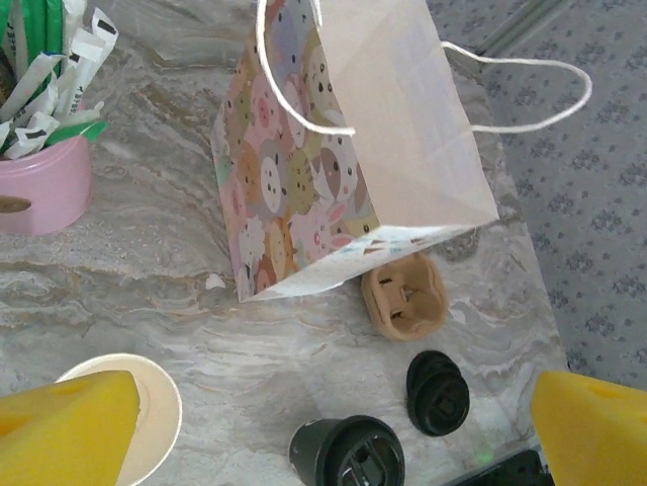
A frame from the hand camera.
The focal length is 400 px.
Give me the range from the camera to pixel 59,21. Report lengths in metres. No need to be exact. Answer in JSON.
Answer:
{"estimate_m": 0.24}
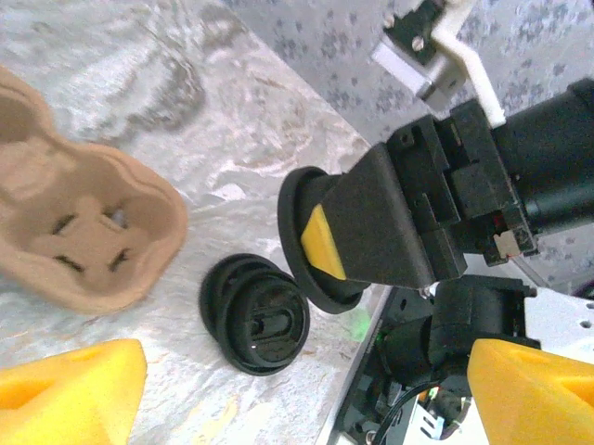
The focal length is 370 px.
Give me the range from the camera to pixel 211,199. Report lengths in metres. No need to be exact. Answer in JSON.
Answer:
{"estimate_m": 0.36}
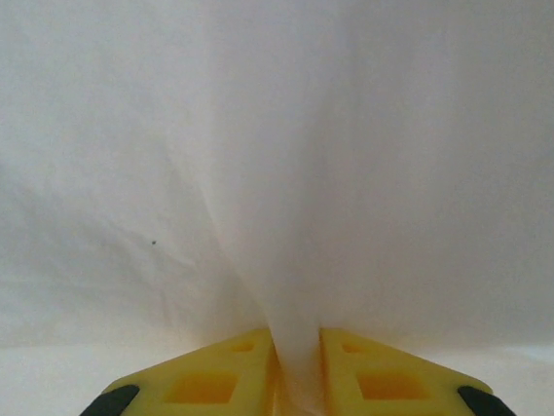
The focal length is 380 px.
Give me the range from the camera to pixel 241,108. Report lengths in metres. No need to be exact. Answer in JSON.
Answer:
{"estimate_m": 0.08}
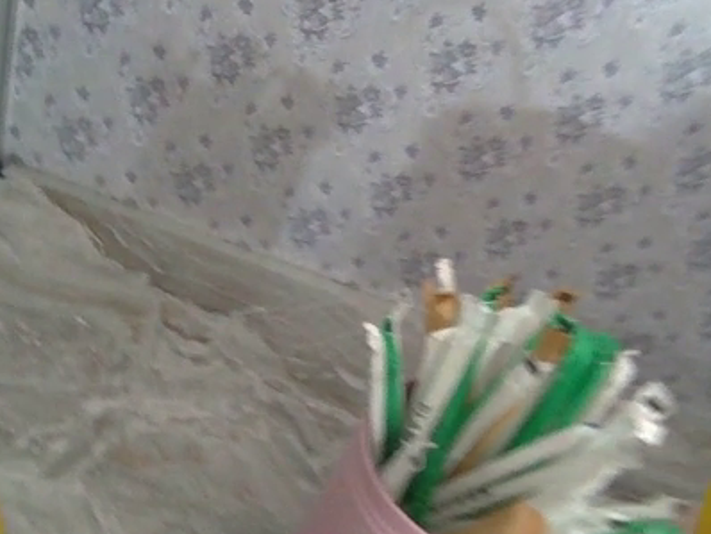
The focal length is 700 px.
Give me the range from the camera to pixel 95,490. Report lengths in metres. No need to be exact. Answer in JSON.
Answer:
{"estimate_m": 0.43}
